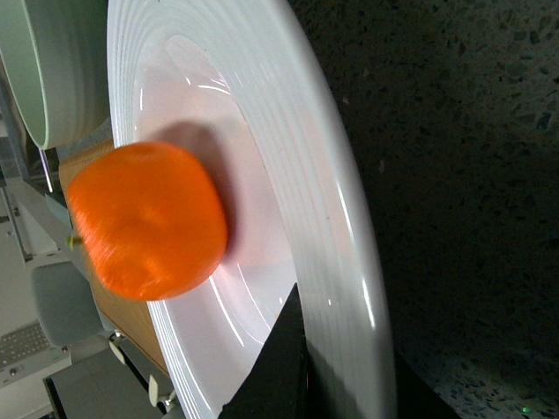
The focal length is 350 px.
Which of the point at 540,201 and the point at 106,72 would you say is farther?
the point at 106,72

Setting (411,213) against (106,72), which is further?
(106,72)

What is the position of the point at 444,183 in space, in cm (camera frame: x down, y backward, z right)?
(-0.7, -9.4, 4.4)

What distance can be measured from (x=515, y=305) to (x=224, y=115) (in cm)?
11.1

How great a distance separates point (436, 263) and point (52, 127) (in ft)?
0.720

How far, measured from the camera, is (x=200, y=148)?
15.7cm

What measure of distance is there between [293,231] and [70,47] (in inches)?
7.34

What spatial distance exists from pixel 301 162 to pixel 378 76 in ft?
0.181

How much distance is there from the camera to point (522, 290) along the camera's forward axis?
86 mm

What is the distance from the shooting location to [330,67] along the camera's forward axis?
11.4 centimetres

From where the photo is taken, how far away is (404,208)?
105mm

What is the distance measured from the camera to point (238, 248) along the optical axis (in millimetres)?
163

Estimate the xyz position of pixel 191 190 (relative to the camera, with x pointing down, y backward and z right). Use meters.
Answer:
(-0.007, -0.140, -0.035)

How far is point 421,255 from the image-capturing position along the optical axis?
0.344 feet

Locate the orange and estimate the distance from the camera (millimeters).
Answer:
(146, 220), 130 millimeters

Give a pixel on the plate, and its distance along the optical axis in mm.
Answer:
(298, 166), 63 mm

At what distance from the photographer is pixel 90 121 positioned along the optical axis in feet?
0.761

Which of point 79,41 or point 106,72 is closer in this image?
point 79,41

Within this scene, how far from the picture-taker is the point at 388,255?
0.375 feet
